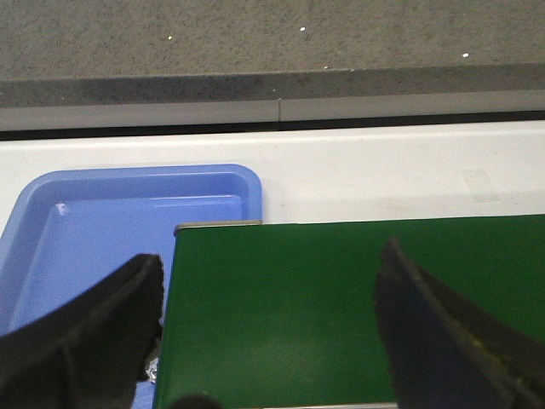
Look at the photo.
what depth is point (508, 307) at It's about 12.9 inches away.
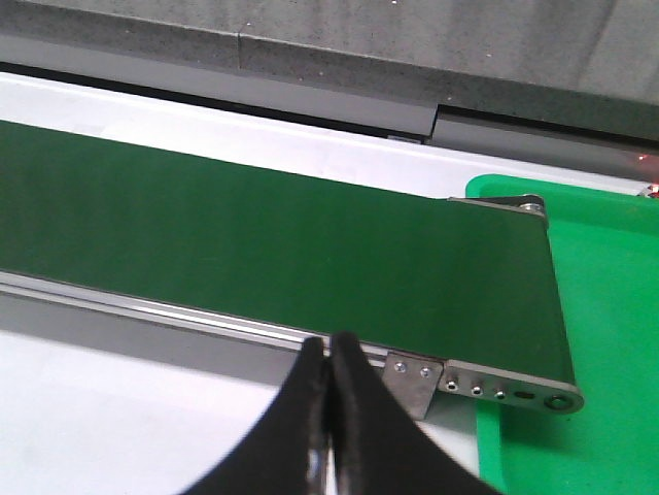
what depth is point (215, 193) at It's about 15.1 inches away.
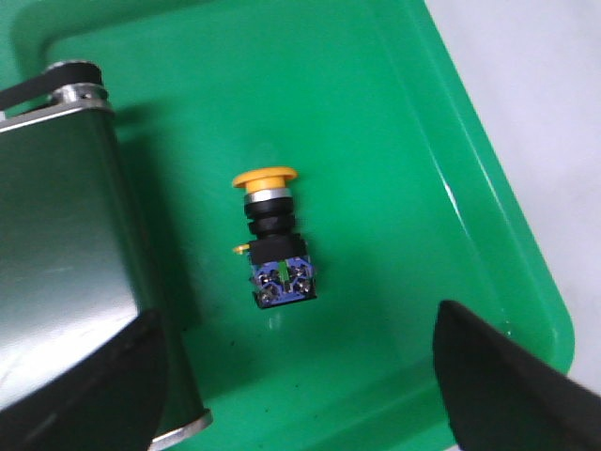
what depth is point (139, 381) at It's about 3.7 inches away.
